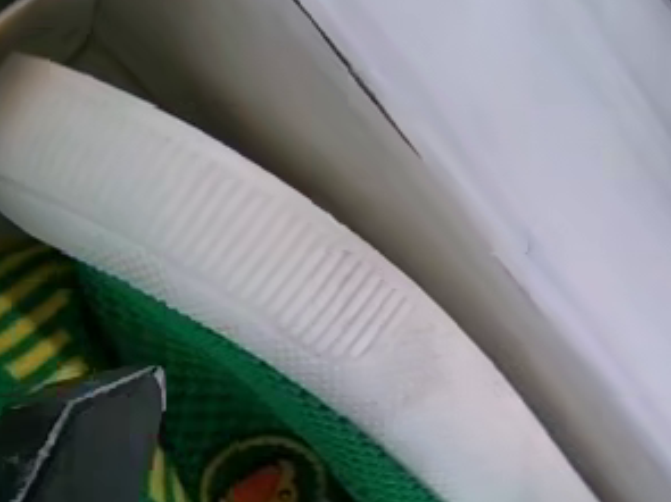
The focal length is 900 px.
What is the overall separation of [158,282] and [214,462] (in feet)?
0.13

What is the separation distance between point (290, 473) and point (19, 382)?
0.04m

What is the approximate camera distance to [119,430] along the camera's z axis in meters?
0.09

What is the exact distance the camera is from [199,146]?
114 millimetres

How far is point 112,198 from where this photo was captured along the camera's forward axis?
0.370 feet

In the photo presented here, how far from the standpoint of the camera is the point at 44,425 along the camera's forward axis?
2.95 inches

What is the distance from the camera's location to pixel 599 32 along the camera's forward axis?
0.570 feet

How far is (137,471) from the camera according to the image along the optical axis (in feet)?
0.30

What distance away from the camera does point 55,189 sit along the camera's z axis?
0.373 ft

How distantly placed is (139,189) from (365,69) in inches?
1.27

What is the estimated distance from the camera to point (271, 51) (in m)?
0.12

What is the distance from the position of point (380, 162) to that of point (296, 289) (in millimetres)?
23

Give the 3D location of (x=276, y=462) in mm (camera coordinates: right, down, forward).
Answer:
(-9, 34, 141)

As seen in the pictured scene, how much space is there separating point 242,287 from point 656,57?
0.11 metres

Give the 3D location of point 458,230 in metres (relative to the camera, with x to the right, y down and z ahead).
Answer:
(0.017, -0.003, 0.125)

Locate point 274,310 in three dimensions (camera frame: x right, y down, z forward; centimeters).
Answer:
(-0.8, 0.8, 11.2)

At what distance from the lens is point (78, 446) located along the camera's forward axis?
7.5 cm
